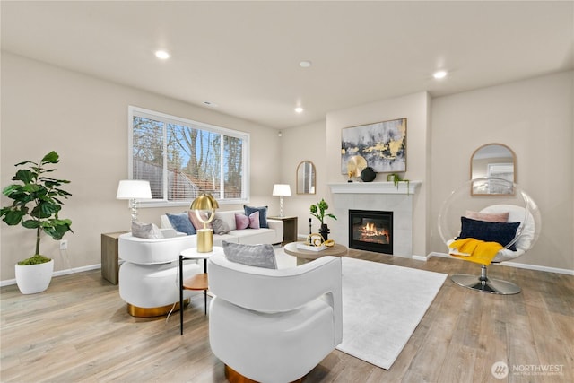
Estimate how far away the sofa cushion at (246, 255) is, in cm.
153.1
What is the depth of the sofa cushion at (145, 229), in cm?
248.0
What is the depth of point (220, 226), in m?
4.47
